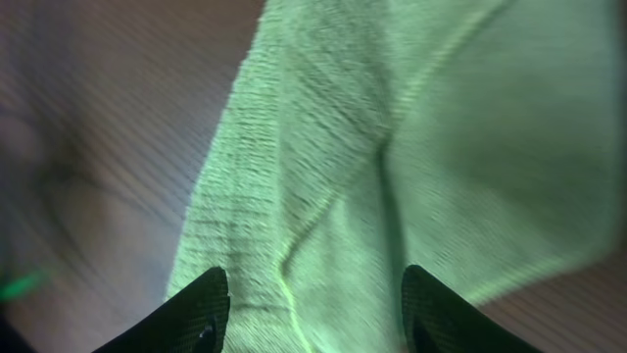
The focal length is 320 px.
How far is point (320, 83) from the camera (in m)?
0.150
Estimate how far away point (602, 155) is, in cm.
12.3
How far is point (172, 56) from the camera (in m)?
0.173
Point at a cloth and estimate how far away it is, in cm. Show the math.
Position in the image: (414, 148)
Edges: (199, 176), (620, 176)
Size in pixels = 620 − 199 = 421 px
Physical size ≈ 19.2 cm
Distance = focal length × physical size ÷ size in pixels = 320 × 19.2 ÷ 421 = 14.6 cm
